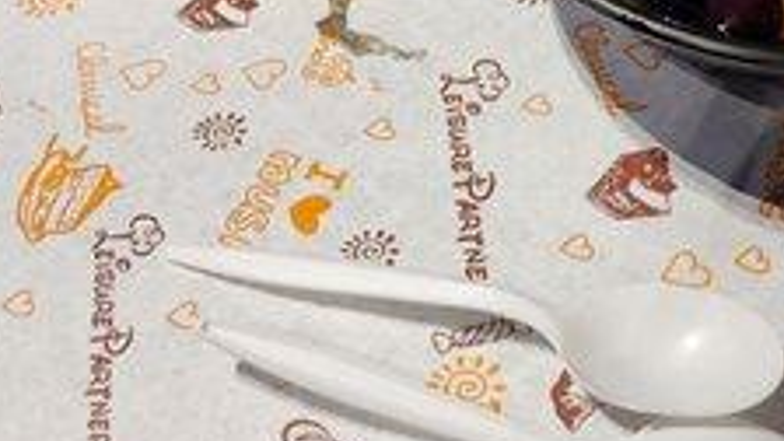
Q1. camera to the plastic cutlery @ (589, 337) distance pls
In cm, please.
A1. about 33.9 centimetres

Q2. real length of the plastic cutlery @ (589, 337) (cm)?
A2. about 12.3 centimetres

